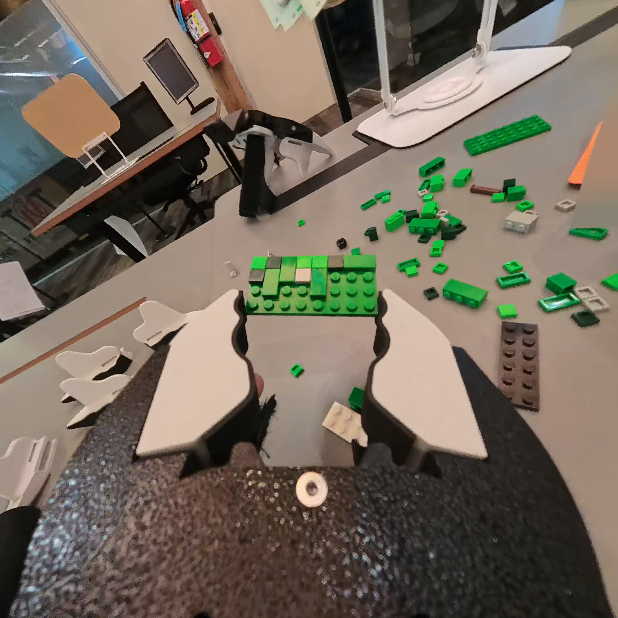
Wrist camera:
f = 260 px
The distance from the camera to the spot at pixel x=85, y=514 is 49 millimetres.
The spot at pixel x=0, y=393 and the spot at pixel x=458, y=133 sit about 791 millimetres from each other.
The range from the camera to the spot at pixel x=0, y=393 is 441 millimetres.
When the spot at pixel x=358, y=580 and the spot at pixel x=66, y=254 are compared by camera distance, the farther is the spot at pixel x=66, y=254.
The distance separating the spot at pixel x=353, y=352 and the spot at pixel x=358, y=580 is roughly 147 millimetres.
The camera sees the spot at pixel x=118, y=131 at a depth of 2030 millimetres.
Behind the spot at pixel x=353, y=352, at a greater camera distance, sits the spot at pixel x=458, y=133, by 118 millimetres.
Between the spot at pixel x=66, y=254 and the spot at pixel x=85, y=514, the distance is 5227 millimetres.
